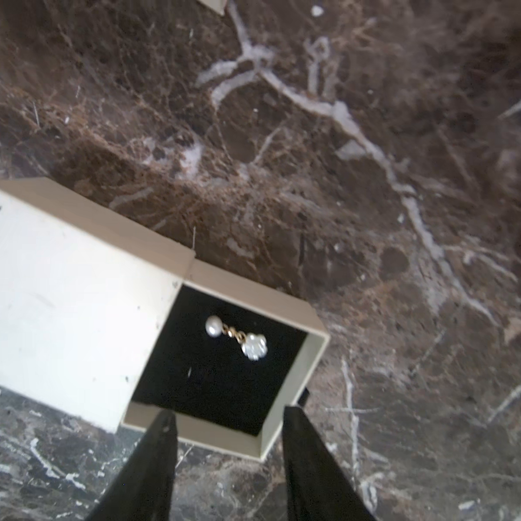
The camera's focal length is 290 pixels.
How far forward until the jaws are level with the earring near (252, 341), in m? 0.046
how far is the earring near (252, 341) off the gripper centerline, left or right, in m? 0.010 to the right
